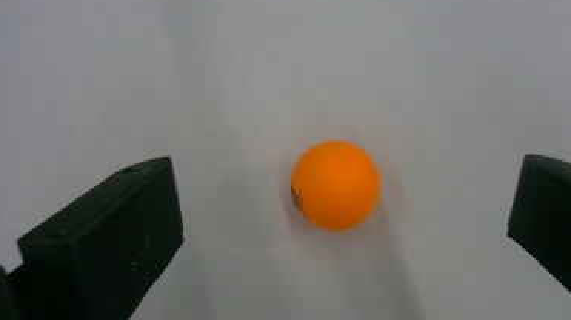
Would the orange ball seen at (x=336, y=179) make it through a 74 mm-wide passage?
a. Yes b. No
a

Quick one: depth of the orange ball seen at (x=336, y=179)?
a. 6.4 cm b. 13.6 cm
b

